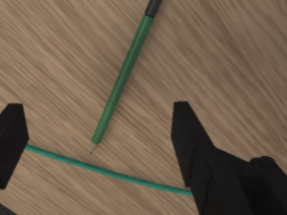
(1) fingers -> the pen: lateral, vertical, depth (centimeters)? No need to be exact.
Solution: 2 cm right, 1 cm up, 5 cm forward.
